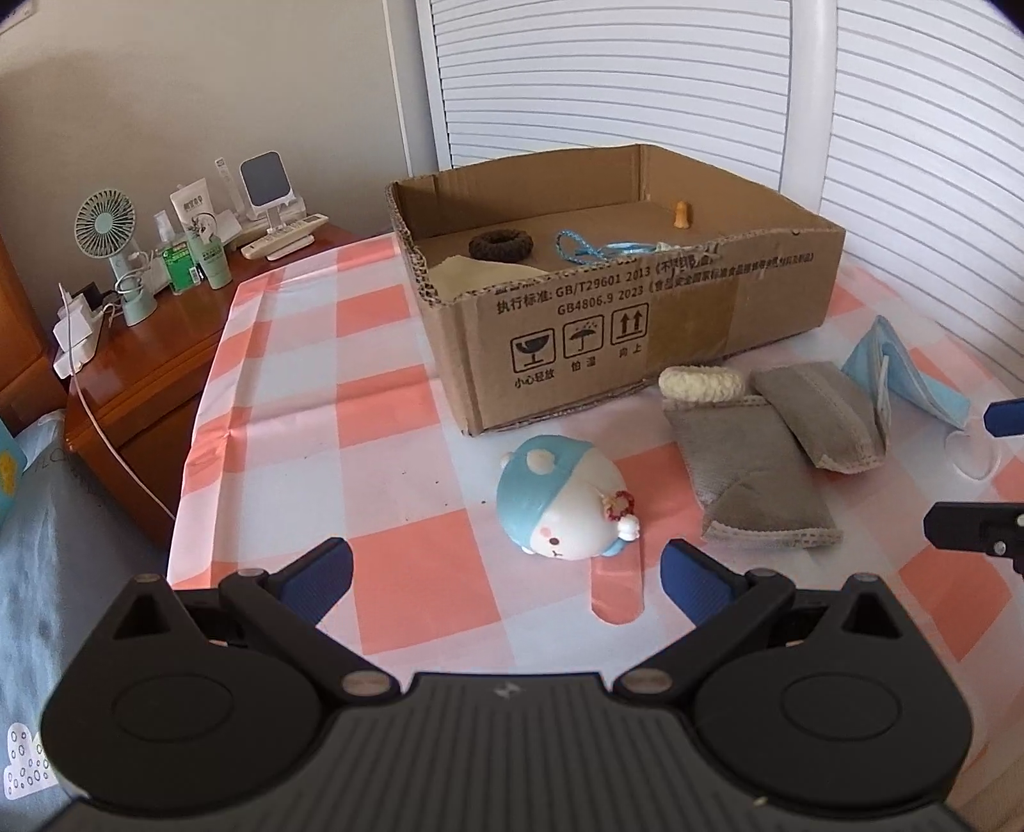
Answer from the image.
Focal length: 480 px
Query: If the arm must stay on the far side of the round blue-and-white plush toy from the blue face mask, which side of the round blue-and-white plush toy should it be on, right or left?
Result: left
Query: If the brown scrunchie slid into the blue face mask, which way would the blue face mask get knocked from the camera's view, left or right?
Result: right
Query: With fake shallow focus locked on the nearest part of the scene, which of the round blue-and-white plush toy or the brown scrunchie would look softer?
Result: the brown scrunchie
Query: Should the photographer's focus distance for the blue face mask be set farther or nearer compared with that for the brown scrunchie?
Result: nearer
